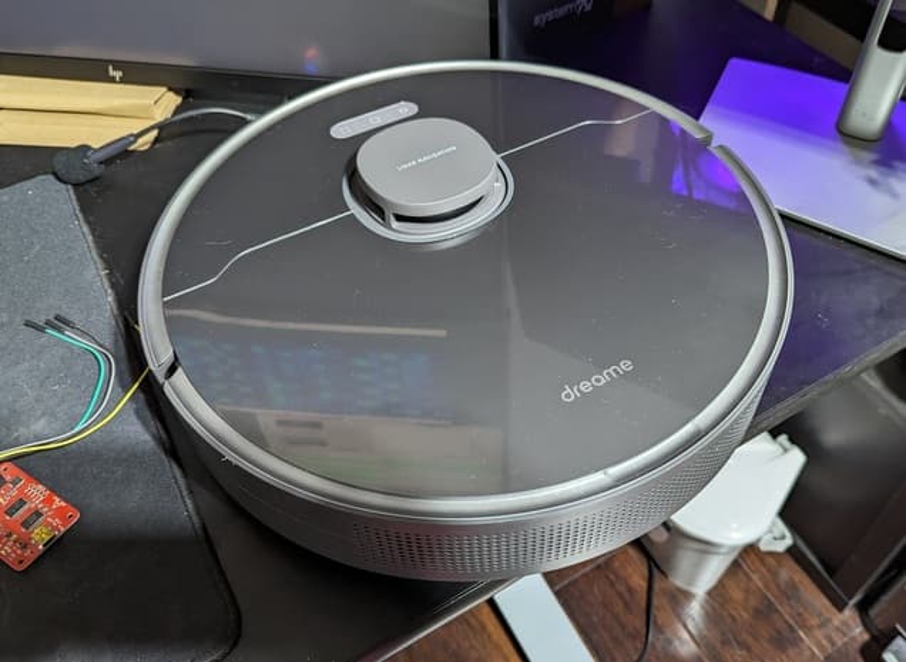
Q: real length of the dreame logo at (596, 380)?
A: 42 mm, roughly.
Q: How long is the gray plastic rim physically?
A: I'd guess 331 mm.
Q: Hey, how wide's the robot vacuum cleaner?
A: Just about 354 mm.
Q: I'd like to know the distance between the dreame logo at (596, 380) and the robot vacuum cleaner at (465, 318).
A: Just about 81 mm.
Q: How much distance separates the camera from the dreame logo at (596, 380)?
A: 705 mm.
